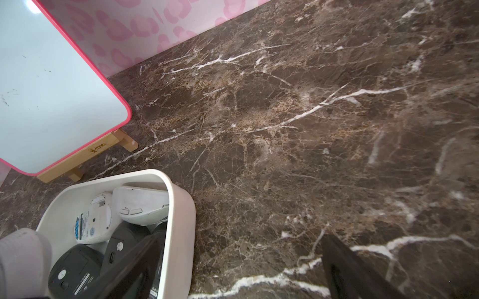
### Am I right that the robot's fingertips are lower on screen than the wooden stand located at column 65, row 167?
Yes

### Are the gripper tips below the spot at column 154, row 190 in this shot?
Yes

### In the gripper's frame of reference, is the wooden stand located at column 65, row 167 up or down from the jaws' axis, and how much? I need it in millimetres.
83 millimetres down

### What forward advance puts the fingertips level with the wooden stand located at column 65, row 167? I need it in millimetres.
206 millimetres

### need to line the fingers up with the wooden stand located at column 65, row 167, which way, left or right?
Left

